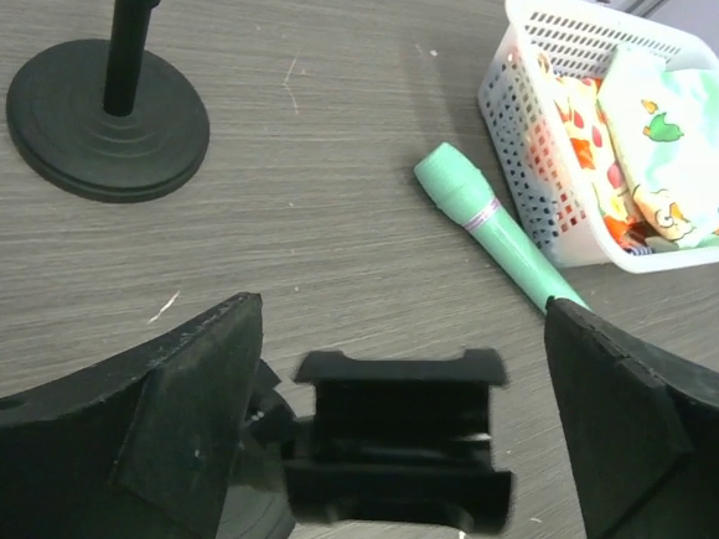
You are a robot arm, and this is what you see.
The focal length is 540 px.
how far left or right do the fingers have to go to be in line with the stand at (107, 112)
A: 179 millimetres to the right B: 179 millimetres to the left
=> B
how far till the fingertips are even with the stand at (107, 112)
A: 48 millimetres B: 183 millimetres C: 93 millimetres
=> B
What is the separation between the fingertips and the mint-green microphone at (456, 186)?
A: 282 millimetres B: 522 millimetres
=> A
